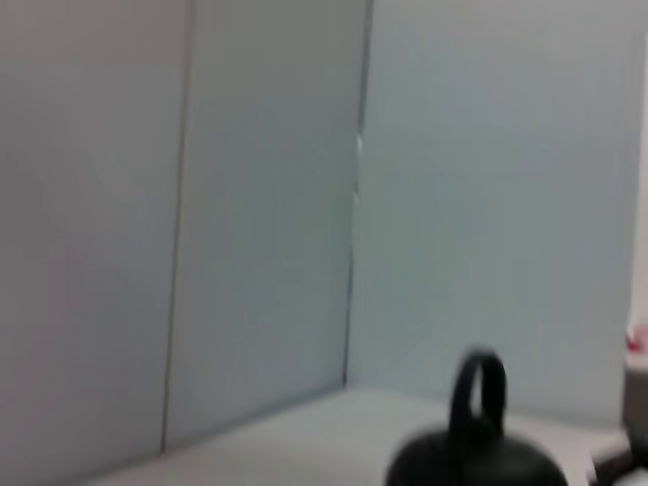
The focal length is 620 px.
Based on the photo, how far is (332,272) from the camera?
961 millimetres

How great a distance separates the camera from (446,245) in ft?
3.088

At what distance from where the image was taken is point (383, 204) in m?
0.995

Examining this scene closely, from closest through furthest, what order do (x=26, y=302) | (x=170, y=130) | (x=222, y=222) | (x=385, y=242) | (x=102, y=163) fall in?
(x=26, y=302) < (x=102, y=163) < (x=170, y=130) < (x=222, y=222) < (x=385, y=242)

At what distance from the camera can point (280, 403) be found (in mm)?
856

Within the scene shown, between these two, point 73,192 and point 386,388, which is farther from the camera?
point 386,388

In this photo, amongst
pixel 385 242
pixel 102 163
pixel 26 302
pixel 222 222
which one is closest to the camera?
pixel 26 302

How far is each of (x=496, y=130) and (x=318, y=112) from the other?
261 mm

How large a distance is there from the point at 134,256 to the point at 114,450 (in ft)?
0.618

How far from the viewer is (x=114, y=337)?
1.946 ft

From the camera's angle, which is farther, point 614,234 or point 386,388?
point 386,388

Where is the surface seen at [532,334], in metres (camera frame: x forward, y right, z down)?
(0.879, 0.304, 0.126)

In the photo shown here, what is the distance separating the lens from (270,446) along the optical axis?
0.698 meters

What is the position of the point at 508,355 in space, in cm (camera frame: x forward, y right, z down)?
(89.5, 27.6, 15.9)

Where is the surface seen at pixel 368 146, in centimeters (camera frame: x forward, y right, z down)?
(101.2, 8.3, -16.3)

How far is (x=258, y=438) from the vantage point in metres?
0.722

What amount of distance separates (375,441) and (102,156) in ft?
1.445

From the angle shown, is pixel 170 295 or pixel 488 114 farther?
pixel 488 114

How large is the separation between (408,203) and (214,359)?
0.417 metres

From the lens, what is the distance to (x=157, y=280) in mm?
636

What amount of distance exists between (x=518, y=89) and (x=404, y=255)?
0.970 feet

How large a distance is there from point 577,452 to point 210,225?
19.61 inches

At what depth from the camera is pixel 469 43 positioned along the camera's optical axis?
3.054 ft
